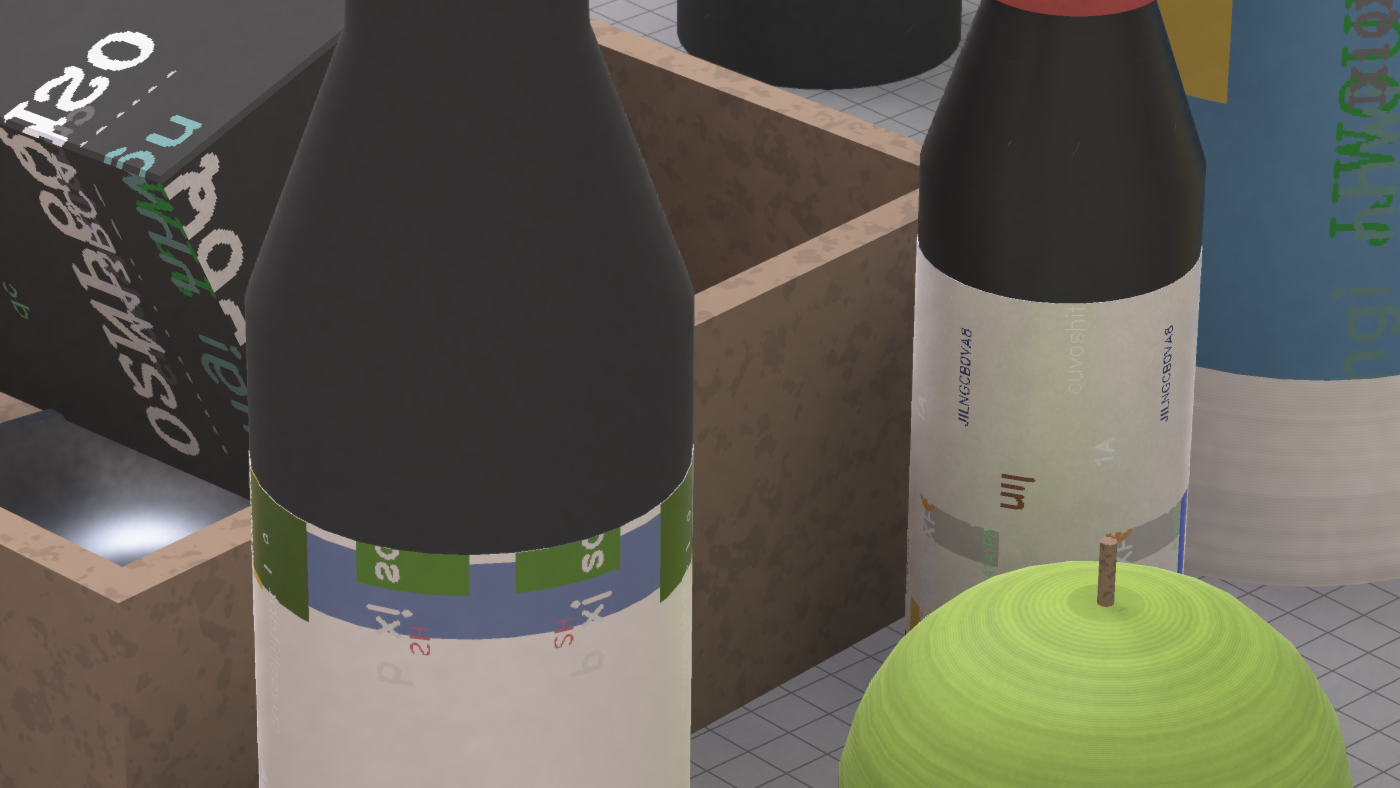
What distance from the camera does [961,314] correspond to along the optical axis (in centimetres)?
85.7

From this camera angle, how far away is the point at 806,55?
3.695ft

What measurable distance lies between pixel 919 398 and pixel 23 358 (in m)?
0.161

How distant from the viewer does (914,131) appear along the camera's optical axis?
3.648ft

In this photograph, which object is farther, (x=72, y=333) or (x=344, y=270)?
(x=72, y=333)

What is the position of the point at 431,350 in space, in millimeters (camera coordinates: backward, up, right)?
(-704, 6, -34)

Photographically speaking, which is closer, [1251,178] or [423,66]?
[423,66]

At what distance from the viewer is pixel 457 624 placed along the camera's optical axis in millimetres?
720

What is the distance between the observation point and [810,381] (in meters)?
0.893

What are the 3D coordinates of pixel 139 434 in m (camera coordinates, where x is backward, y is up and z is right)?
(-0.916, -0.007, -0.094)

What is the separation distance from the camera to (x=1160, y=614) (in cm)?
79.4

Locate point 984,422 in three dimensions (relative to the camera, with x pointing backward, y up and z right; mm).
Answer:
(-862, -4, 45)

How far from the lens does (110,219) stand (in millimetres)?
866

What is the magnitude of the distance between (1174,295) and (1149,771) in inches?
4.22

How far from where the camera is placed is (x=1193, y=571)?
949mm

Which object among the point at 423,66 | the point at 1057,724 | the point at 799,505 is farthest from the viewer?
the point at 799,505

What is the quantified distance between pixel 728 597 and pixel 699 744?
25 millimetres

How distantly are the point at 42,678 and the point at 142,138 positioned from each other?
9.6 cm

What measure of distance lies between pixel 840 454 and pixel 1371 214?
0.320 ft

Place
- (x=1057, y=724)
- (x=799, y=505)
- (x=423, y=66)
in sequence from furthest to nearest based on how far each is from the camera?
(x=799, y=505) > (x=1057, y=724) > (x=423, y=66)

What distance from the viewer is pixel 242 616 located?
0.805 m

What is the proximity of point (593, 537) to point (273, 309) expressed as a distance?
51 mm
